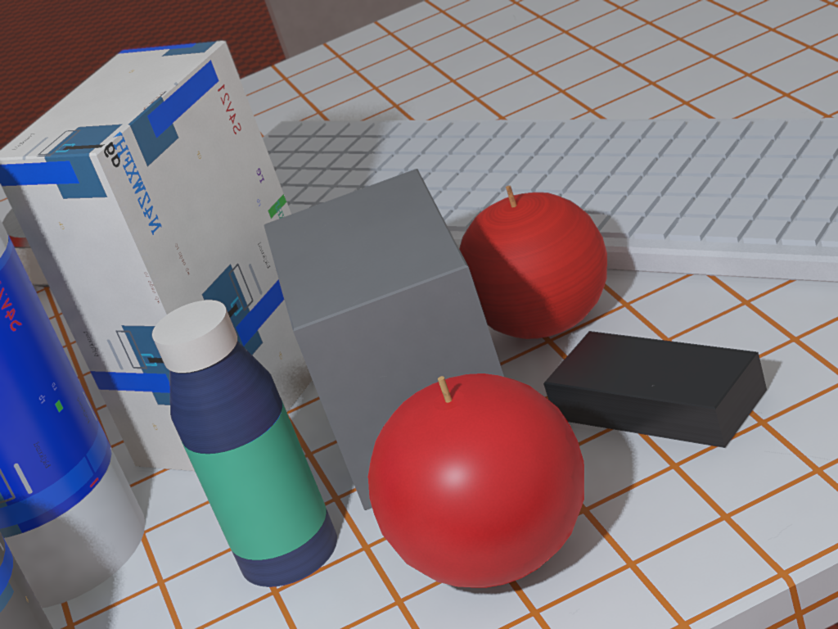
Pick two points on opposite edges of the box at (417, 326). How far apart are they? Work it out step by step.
Physical span ~ 7.3 cm
Endpoints: (309, 369), (479, 302)
Span in pixels = sqrt((479 - 309)**2 + (369 - 302)**2) = 183 px
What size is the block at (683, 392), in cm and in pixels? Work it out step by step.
Physical span ~ 8.8 cm
Endpoints: (550, 376), (758, 402)
Span in pixels = sqrt((758 - 550)**2 + (402 - 376)**2) = 210 px
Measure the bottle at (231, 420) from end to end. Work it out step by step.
Physical span ~ 12.3 cm
Endpoints: (182, 306), (299, 579)
Span in pixels = sqrt((299 - 182)**2 + (579 - 306)**2) = 297 px
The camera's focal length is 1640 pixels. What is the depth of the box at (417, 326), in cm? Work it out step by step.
Distance = focal length * physical span / span in pixels = 1640 * 7.3 / 183 = 65.4 cm
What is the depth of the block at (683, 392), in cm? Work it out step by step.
Distance = focal length * physical span / span in pixels = 1640 * 8.8 / 210 = 68.7 cm
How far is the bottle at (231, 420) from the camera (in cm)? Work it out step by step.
Distance = focal length * physical span / span in pixels = 1640 * 12.3 / 297 = 67.9 cm
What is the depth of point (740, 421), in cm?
66.8
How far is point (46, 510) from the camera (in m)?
0.685
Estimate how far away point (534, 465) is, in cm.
59.3
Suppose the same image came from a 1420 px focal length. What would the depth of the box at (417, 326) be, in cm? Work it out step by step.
Distance = focal length * physical span / span in pixels = 1420 * 7.3 / 183 = 56.6 cm
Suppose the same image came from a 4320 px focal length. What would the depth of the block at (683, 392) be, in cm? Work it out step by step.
Distance = focal length * physical span / span in pixels = 4320 * 8.8 / 210 = 181.0 cm
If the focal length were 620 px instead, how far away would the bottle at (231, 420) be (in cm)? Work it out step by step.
Distance = focal length * physical span / span in pixels = 620 * 12.3 / 297 = 25.7 cm
